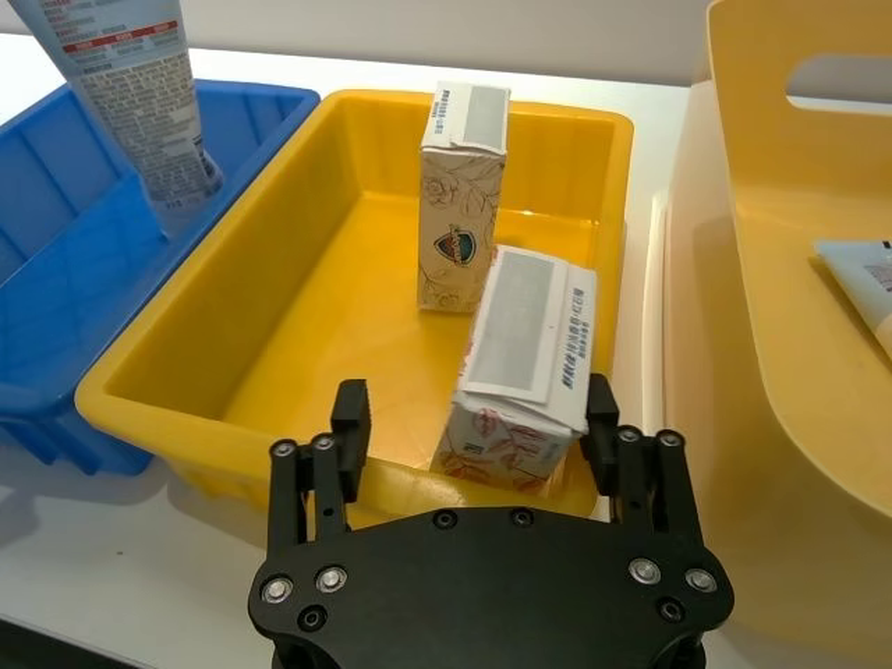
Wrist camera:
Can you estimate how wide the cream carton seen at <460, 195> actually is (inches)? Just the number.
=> 1.2
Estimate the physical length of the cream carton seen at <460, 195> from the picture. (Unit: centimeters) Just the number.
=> 10.4
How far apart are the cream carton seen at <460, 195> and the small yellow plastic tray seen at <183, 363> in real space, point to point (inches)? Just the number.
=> 5.2
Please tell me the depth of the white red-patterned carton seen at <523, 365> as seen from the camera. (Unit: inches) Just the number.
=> 5.8
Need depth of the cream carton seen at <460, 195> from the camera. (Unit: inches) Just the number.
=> 8.5
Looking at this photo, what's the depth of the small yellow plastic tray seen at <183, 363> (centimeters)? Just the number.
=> 22.2
